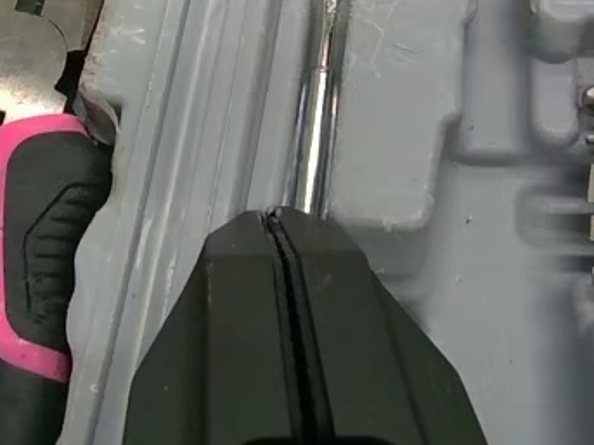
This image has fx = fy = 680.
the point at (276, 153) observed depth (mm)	109
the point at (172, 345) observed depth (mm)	72
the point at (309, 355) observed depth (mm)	67
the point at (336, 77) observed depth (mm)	117
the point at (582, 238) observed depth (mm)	109
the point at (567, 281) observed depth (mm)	107
